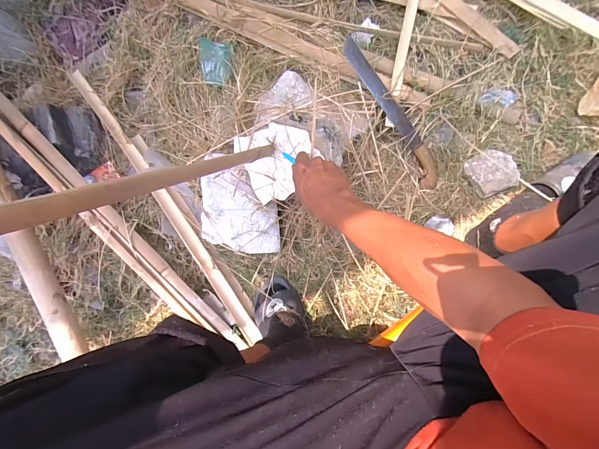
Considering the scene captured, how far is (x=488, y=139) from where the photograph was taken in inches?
23.27

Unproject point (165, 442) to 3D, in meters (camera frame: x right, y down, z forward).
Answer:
(-0.101, 0.164, 0.238)

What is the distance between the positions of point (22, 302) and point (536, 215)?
3.482 feet

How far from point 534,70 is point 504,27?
0.10m

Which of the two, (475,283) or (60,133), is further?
(60,133)

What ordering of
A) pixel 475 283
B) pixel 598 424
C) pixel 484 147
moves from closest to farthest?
pixel 598 424 < pixel 475 283 < pixel 484 147

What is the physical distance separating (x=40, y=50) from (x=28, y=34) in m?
0.04

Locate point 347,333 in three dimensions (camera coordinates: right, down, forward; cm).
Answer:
(9.6, 21.6, 62.9)

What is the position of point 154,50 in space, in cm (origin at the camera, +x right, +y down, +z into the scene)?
(-30.7, -36.9, 66.8)

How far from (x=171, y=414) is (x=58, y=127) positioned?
654 millimetres

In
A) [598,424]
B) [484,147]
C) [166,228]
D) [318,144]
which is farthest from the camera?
[166,228]

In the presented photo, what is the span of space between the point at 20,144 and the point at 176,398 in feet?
2.08

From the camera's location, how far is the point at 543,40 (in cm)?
56.5

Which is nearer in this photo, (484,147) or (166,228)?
(484,147)

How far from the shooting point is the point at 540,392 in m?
0.17

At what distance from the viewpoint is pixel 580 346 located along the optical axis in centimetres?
17.2

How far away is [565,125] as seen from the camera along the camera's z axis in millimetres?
579

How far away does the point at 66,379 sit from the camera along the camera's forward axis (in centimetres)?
24.2

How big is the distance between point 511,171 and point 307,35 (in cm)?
46.2

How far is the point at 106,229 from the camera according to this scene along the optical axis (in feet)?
2.07

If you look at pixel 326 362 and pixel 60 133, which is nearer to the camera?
pixel 326 362

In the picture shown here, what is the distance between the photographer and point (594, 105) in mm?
524

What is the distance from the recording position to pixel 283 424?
282mm
